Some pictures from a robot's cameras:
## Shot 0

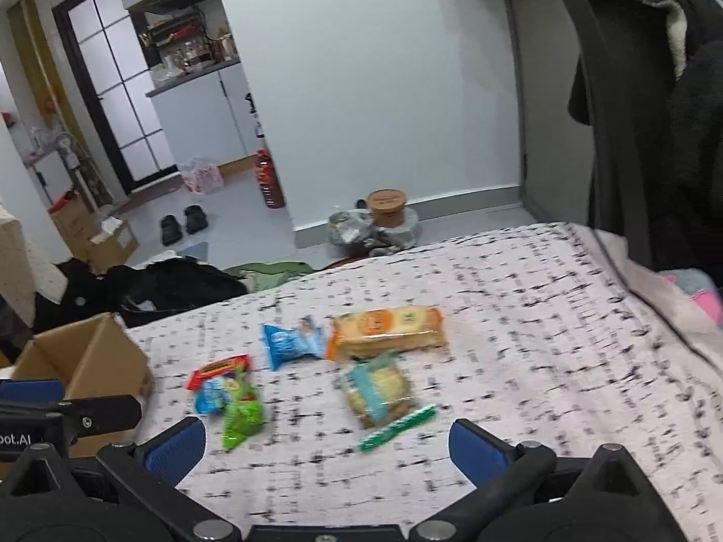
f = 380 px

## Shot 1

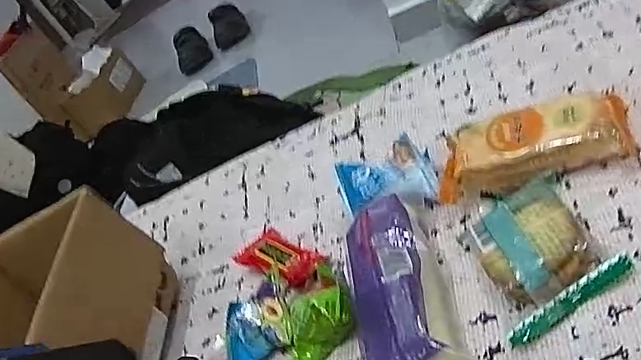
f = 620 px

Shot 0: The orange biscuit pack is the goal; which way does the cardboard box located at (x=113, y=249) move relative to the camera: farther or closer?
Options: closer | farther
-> closer
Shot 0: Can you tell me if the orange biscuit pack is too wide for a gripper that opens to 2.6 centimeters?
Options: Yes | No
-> Yes
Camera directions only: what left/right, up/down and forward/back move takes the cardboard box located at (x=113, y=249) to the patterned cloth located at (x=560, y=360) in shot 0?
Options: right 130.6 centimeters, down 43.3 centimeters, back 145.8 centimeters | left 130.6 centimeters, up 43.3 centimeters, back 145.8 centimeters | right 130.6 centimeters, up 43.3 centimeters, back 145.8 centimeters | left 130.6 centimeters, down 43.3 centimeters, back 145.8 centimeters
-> right 130.6 centimeters, down 43.3 centimeters, back 145.8 centimeters
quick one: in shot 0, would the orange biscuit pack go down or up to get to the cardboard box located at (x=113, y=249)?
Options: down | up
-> up
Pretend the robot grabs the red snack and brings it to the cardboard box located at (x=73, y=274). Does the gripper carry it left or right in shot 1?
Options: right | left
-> left
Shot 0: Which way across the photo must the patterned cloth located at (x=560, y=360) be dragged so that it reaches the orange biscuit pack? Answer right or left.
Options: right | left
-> left
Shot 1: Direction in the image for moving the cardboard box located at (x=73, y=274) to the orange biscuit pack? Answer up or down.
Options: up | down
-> up
